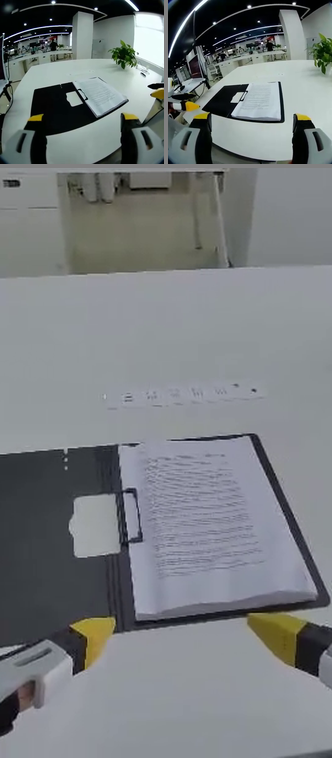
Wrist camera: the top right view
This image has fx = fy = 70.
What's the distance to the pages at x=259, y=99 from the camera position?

Depth: 35.1 centimetres.

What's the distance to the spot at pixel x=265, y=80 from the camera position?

Depth: 55.2 centimetres.

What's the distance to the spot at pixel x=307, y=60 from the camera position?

Depth: 84.4 centimetres.

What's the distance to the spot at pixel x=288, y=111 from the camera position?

Depth: 25.0 centimetres.

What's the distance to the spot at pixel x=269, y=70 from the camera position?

Depth: 75.7 centimetres.

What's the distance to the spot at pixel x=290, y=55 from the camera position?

Depth: 232.8 centimetres.

